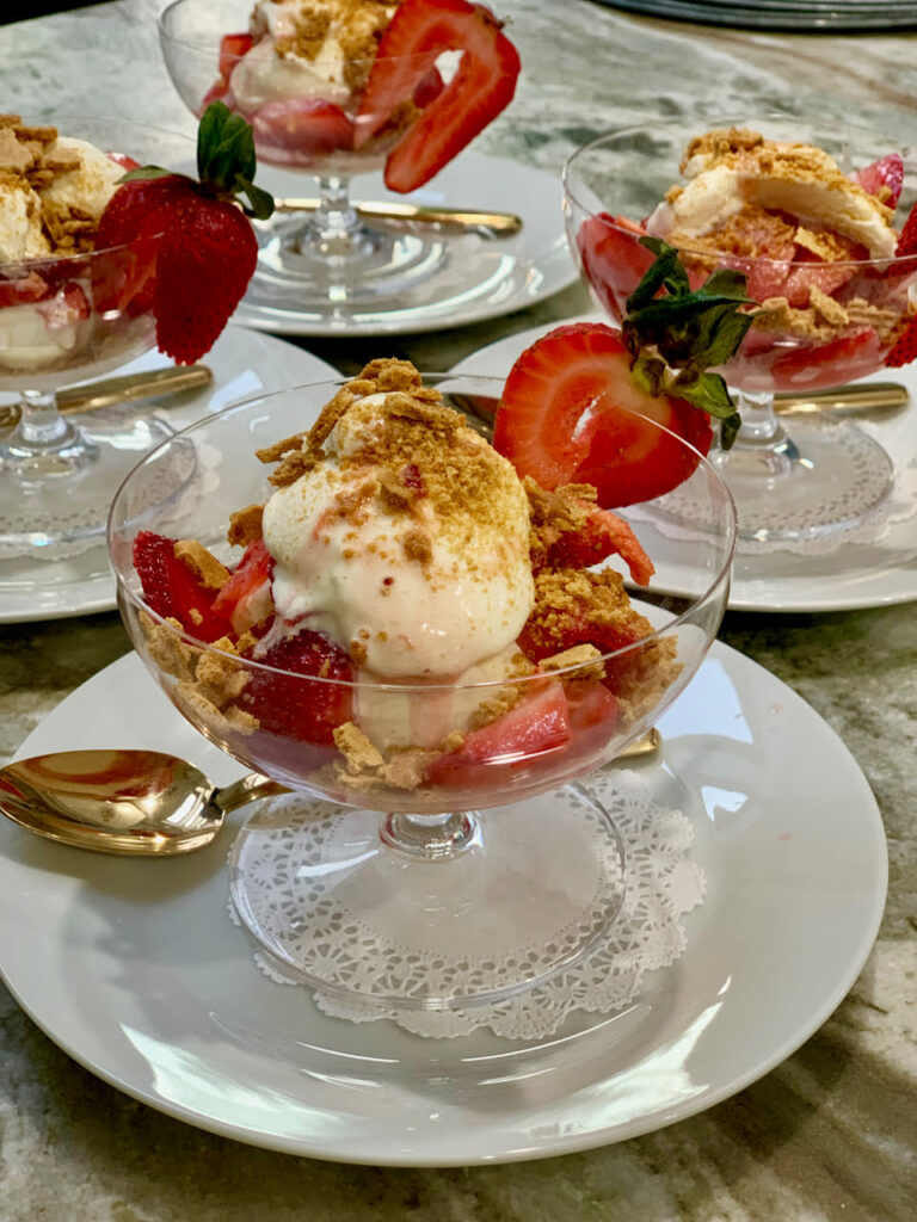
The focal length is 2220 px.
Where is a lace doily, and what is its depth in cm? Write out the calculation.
Pixel: (529, 1007)
Opposite edges: (237, 923), (702, 898)
Span in pixels = sqrt((702 - 237)^2 + (923 - 898)^2) = 466 px
Real span: about 9.9 cm
Distance from the camera = focal length * real span / span in pixels = 2220 * 9.9 / 466 = 47.2 cm
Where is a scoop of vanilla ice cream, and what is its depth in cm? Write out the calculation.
Pixel: (405, 543)
Opposite edges: (344, 413), (466, 670)
Span in pixels = sqrt((466 - 344)^2 + (670 - 413)^2) = 284 px
Real span: about 5.7 cm
Distance from the camera = focal length * real span / span in pixels = 2220 * 5.7 / 284 = 44.6 cm
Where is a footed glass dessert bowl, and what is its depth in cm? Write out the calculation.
Pixel: (407, 679)
Opposite edges: (295, 392), (529, 982)
Span in pixels = sqrt((529 - 295)^2 + (982 - 392)^2) = 635 px
Real span: about 13.1 cm
Distance from the camera = focal length * real span / span in pixels = 2220 * 13.1 / 635 = 45.8 cm
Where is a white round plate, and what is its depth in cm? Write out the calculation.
Pixel: (488, 257)
Opposite edges: (244, 298), (561, 224)
Span in pixels = sqrt((561 - 244)^2 + (298 - 224)^2) = 326 px
Real span: about 11.4 cm
Distance from the camera = focal length * real span / span in pixels = 2220 * 11.4 / 326 = 77.6 cm
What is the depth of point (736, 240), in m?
0.616
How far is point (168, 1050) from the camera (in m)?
0.436
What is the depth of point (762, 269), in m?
0.591
